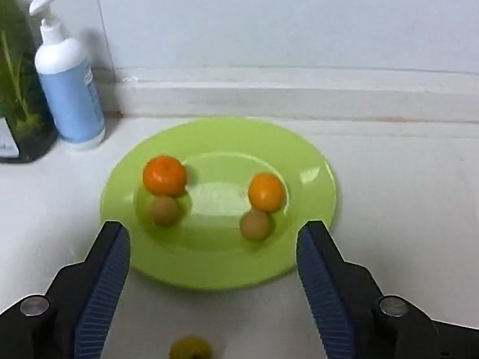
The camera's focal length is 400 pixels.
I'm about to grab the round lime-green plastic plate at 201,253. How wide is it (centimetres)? roughly 21.7 centimetres
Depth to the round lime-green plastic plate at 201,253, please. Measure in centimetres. It's 32.3 centimetres away.
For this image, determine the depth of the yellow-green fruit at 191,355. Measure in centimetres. About 22.9 centimetres.
